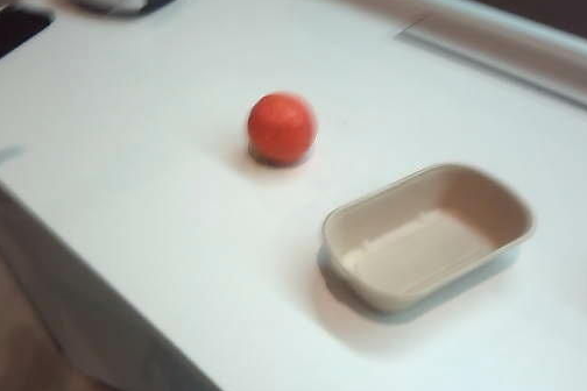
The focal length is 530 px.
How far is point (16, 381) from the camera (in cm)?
122.6
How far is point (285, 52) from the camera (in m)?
0.75
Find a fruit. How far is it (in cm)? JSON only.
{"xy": [282, 127], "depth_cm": 54.0}
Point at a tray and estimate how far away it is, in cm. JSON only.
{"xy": [429, 234], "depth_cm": 51.3}
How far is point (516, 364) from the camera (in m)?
0.42
